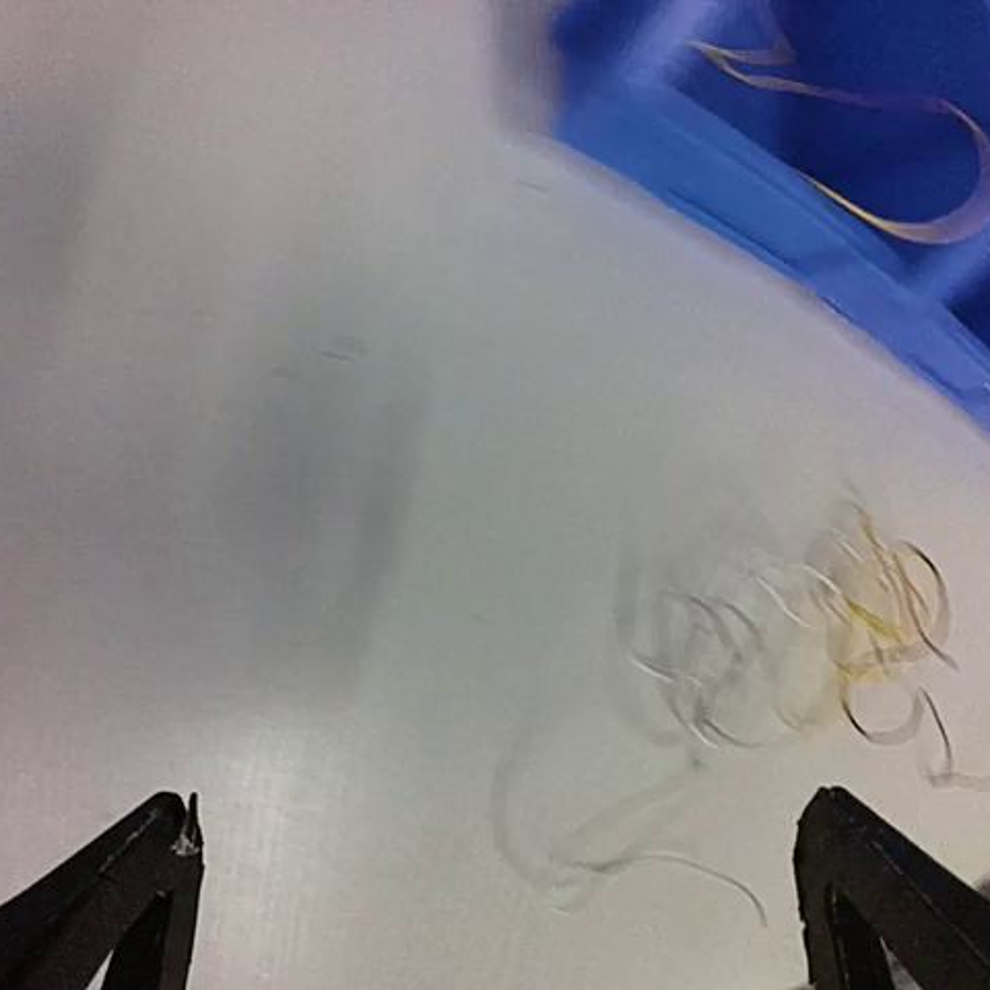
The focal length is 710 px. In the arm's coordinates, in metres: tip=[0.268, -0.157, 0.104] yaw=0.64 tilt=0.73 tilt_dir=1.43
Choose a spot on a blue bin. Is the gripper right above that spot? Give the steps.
Blue bin: pixel (920, 112)
Where the gripper would land: (300, 700)
Gap right in the image ≈ 0.209 m
Gap up in the image ≈ 0.211 m
Image right, in the arm's axes = (cos(yaw), sin(yaw)) = (cos(0.64), sin(0.64)) = (0.802, 0.597)
Image up, in the arm's axes = (-sin(yaw), cos(yaw)) = (-0.597, 0.802)
Move = gap right × image right + gap up × image up = 0.209 × (0.802, 0.597) + 0.211 × (-0.597, 0.802) = (0.042, 0.294) m
Target = tip + move = (0.268, -0.157) + (0.042, 0.294) = (0.310, 0.137) m
Distance to move = √(0.042² + 0.294²) = 0.297 m
Lined up (within 0.02 m)? 0.297 ≥ 0.02, so no
